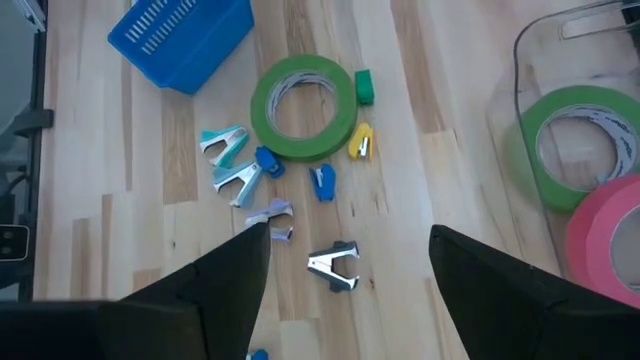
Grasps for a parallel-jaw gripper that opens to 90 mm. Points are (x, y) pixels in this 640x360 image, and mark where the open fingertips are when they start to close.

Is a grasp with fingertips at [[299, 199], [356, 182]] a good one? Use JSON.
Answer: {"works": true}

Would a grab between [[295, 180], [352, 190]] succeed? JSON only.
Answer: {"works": true}

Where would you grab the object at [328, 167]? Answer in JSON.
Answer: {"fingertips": [[306, 190], [346, 176]]}

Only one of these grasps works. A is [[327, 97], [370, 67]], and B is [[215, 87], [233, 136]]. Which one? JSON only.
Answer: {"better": "A", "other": "finger_hits_object"}

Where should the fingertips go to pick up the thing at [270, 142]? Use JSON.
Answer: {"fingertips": [[291, 120], [295, 180]]}

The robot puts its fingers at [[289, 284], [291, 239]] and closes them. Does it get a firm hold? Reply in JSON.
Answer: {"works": false, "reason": "misses"}

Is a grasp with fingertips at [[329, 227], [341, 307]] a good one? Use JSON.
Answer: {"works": true}

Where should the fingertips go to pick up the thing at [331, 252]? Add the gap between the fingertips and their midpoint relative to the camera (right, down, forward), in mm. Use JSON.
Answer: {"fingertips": [[321, 239], [350, 300]], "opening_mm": 68, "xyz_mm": [15, 90, 336]}

